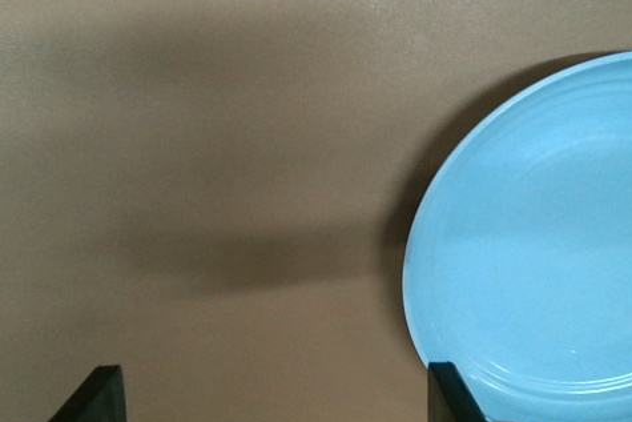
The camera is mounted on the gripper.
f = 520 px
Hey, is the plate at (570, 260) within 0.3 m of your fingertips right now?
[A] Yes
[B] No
A
